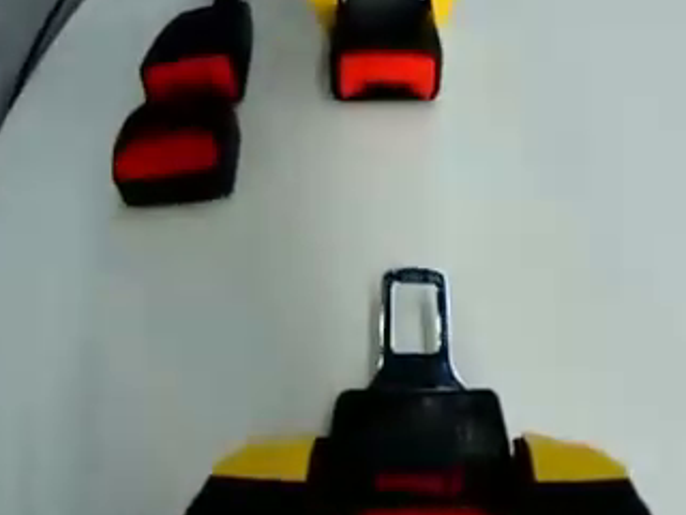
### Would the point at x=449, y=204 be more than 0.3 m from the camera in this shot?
no

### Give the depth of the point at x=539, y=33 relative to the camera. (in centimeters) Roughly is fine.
That's 24 cm.

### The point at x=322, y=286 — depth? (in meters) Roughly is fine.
The point at x=322, y=286 sits about 0.16 m away.

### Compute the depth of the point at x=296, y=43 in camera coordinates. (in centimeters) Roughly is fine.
Estimated at 24 cm.

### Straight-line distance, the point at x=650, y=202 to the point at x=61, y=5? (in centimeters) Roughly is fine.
Close to 46 cm.

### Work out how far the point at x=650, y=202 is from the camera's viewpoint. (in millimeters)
The point at x=650, y=202 sits about 176 mm away.

